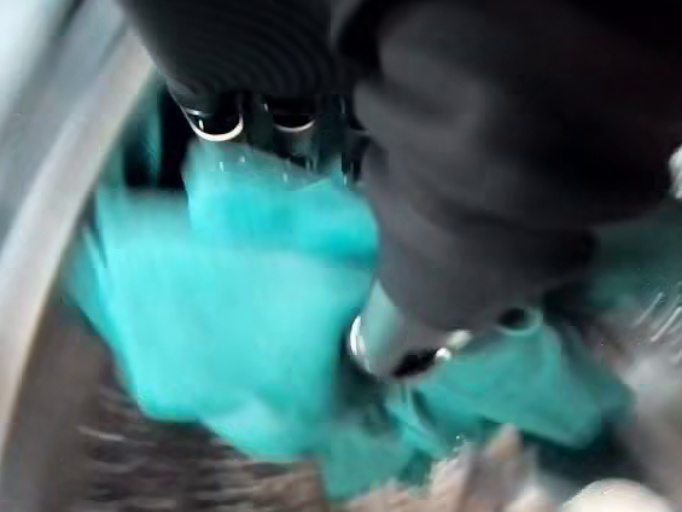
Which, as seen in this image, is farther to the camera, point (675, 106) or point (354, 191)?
point (354, 191)

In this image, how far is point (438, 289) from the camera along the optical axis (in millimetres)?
86

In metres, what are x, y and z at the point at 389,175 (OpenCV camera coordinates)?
(0.009, -0.015, 0.071)

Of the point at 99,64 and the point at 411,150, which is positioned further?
the point at 99,64

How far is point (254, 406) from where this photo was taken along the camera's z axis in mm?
140

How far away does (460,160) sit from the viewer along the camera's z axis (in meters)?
0.062

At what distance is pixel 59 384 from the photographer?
12.6 centimetres

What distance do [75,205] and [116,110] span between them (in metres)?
0.033

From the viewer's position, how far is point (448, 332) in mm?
100

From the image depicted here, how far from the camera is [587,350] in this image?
0.484 ft

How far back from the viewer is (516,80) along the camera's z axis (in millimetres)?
54

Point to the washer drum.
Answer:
[53,359]

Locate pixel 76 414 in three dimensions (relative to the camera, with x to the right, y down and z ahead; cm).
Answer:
(-9.8, 5.9, 13.7)

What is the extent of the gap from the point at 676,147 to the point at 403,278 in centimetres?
5.4

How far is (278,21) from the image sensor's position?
67 millimetres

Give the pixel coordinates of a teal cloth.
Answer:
(246, 309)

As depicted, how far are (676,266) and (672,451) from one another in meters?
0.079

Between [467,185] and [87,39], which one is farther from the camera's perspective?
[87,39]
